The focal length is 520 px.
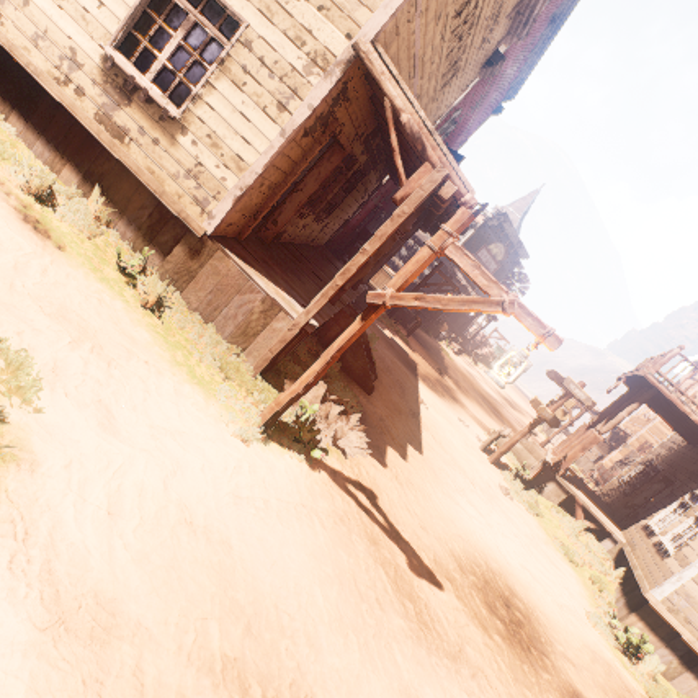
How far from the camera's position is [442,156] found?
6572 millimetres

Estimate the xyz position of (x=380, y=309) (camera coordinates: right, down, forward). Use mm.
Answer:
(306, -430, 5733)

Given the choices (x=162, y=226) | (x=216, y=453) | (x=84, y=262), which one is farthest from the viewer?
(x=162, y=226)

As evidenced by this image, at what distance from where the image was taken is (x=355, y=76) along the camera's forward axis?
701 centimetres

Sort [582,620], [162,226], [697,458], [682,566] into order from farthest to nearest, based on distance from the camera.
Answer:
[697,458]
[682,566]
[582,620]
[162,226]

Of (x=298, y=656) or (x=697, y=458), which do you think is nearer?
(x=298, y=656)

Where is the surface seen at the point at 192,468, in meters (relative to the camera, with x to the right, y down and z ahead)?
(-1.45, 1.09, 4.67)

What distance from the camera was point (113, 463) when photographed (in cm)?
393

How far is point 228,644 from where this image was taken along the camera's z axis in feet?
11.5

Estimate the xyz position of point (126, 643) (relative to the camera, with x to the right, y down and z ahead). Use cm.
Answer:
(-130, 170, 294)

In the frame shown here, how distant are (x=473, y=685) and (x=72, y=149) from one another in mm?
8422

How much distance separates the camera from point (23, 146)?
7.19 meters

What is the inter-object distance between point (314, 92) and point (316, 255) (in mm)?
7087

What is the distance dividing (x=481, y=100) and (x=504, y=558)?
18.8 meters

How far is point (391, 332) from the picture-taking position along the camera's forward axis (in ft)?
69.3

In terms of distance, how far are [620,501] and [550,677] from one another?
1545cm

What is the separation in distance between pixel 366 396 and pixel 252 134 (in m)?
6.03

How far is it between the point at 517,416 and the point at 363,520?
30507mm

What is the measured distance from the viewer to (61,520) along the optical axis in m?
3.21

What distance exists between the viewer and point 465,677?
5632 millimetres

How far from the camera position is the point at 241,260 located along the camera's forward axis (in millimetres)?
7350

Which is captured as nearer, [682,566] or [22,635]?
[22,635]

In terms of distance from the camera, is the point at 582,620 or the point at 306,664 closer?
the point at 306,664
